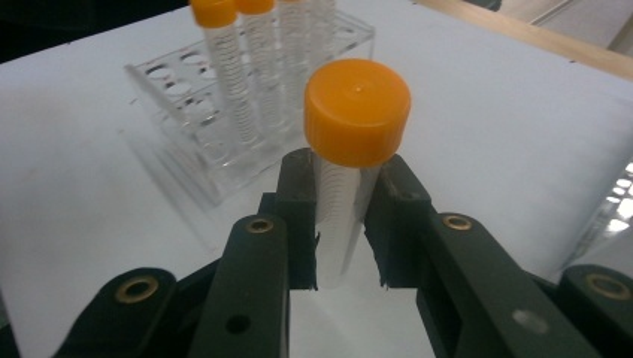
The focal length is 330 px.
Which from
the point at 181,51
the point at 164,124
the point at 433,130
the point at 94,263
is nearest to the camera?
the point at 94,263

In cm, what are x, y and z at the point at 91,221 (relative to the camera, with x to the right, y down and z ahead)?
(-15.2, 2.9, 21.8)

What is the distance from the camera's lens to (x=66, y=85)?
12.34 inches

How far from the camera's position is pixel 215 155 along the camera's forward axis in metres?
0.198

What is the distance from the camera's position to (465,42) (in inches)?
14.29

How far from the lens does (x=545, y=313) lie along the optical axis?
0.048m

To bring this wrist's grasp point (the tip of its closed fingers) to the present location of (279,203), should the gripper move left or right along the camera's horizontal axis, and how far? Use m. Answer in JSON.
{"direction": "left", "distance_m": 0.017}

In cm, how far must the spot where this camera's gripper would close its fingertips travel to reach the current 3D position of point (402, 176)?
3.3

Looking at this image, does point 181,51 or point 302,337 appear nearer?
point 302,337

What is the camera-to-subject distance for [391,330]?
0.174 m

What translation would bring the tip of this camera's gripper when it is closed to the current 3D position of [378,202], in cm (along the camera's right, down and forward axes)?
(0.7, -0.1, -2.8)

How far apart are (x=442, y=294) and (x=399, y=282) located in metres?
0.014

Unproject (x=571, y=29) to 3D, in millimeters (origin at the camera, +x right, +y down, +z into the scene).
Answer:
(1468, -863, 1854)

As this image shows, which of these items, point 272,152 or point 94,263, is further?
point 272,152

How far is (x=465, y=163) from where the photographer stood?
24.9 cm

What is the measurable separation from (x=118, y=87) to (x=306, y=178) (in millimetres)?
314

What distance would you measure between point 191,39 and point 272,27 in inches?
9.30

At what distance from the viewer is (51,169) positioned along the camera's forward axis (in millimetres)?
247

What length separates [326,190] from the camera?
7.2 cm

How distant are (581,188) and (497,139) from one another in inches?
2.62

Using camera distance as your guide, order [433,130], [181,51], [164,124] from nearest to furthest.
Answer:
[181,51] → [164,124] → [433,130]

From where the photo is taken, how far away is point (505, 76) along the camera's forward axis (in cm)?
32.1

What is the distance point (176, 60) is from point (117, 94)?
134 mm

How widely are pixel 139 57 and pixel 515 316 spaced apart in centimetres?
39.9

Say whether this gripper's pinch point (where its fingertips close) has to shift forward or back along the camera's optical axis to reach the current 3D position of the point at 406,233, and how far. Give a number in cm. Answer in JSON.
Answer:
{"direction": "back", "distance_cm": 3.5}

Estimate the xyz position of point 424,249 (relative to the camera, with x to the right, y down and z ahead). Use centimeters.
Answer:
(2.6, 1.7, 7.6)

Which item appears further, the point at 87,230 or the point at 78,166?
the point at 78,166
